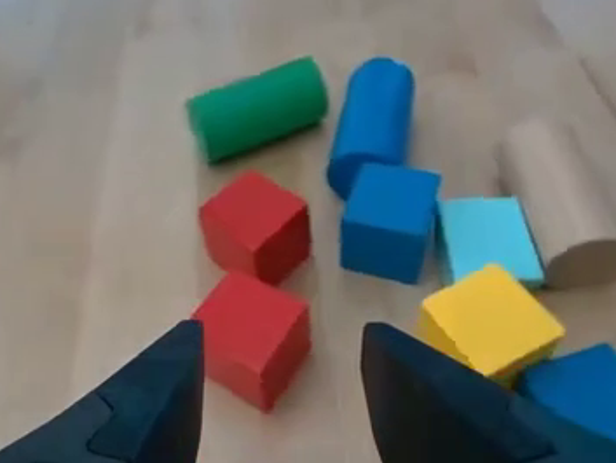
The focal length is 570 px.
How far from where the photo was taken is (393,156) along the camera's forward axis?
22.6 centimetres

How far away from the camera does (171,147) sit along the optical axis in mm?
273

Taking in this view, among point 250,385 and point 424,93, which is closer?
point 250,385

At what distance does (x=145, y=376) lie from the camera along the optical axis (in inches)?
3.04

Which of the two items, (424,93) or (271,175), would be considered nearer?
(271,175)

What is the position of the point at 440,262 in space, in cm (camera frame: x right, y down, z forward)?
(4.8, 1.2, 21.7)

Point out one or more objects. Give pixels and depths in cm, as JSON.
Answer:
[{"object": "red cube", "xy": [250, 338], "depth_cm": 17.2}]

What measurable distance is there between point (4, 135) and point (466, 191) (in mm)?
233

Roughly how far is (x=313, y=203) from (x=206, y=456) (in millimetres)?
114

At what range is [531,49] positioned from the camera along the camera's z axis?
30.7 cm

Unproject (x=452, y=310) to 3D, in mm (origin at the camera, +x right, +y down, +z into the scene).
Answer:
(43, 24, 177)

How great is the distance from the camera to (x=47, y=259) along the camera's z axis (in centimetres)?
23.1

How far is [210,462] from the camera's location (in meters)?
0.177

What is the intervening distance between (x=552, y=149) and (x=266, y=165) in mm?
116

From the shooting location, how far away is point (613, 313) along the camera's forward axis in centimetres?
20.8

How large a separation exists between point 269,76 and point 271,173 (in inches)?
1.72

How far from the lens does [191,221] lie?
241 millimetres

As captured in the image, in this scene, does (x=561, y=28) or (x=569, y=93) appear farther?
(x=561, y=28)
